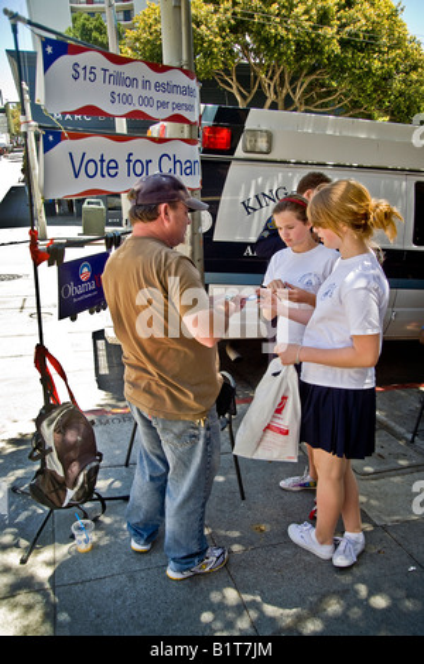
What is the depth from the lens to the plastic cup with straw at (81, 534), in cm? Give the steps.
Edge pixels: (82, 519), (82, 553)
Physical span parallel to the image plane ≈ 19.2 cm
Apparent span = 553 − 519 = 34 px
Focal length ≈ 460 px
Distance = focal length × physical span ÷ apparent span = 460 × 19.2 ÷ 34 = 259.8 cm
